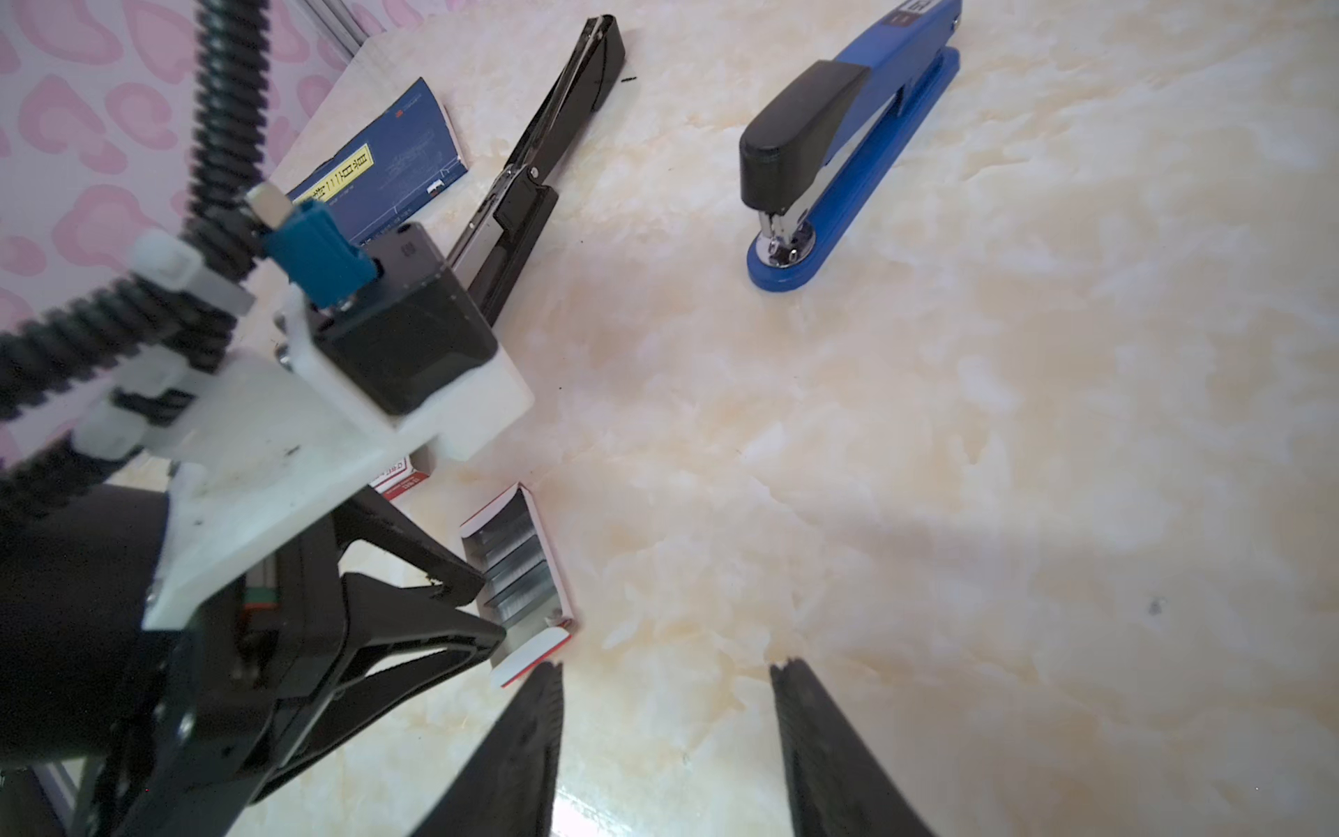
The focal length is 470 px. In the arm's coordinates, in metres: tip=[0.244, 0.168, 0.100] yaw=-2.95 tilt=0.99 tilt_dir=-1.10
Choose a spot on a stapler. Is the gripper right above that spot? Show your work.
Stapler: pixel (825, 141)
Where the gripper would land: (757, 678)
Error right in the picture ≈ 0.055 m
Error up in the picture ≈ 0.181 m
Picture right, in the arm's axes = (cos(yaw), sin(yaw)) = (cos(-2.95), sin(-2.95)) = (-0.982, -0.190)
Picture up, in the arm's axes = (-sin(yaw), cos(yaw)) = (0.190, -0.982)
Move = error right * picture right + error up * picture up = 0.055 * (-0.982, -0.190) + 0.181 * (0.190, -0.982) = (-0.020, -0.188) m
Target = tip + move = (0.244, 0.168) + (-0.020, -0.188) = (0.224, -0.020) m
Distance to move = sqrt((-0.020)^2 + (-0.188)^2) = 0.189 m
Lined up (within 0.02 m)? 0.189 >= 0.02, so no
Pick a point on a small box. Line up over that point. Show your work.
Small box: pixel (523, 597)
Where the gripper would land: (757, 678)
Error right in the picture ≈ -0.106 m
Error up in the picture ≈ 0.031 m
Picture right, in the arm's axes = (cos(yaw), sin(yaw)) = (cos(-2.95), sin(-2.95)) = (-0.982, -0.190)
Picture up, in the arm's axes = (-sin(yaw), cos(yaw)) = (0.190, -0.982)
Move = error right * picture right + error up * picture up = -0.106 * (-0.982, -0.190) + 0.031 * (0.190, -0.982) = (0.110, -0.010) m
Target = tip + move = (0.244, 0.168) + (0.110, -0.010) = (0.354, 0.158) m
Distance to move = sqrt(0.110^2 + (-0.010)^2) = 0.110 m
Lined up before the move (within 0.02 m)? 0.110 >= 0.02, so no
